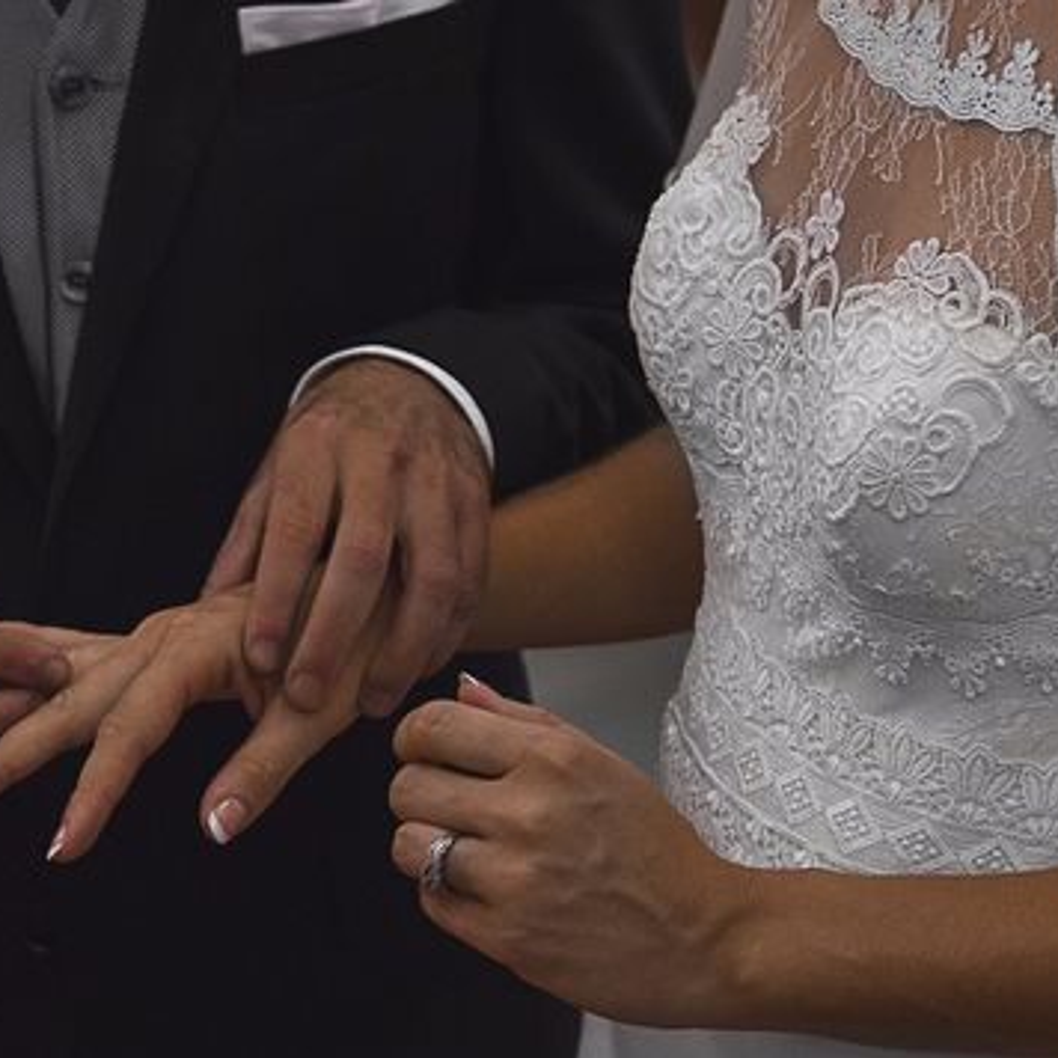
[INFO] Euclidean the surface at column 907, row 699–the white shirt cuff at column 417, row 367: 0.3 m
[INFO] distance from the surface at column 756, row 554 to the surface at column 462, row 901: 0.2 m
[INFO] the white shirt cuff at column 417, row 367 distance to camera: 1.9 m
[INFO] the surface at column 450, row 723 observed depth: 1.7 m
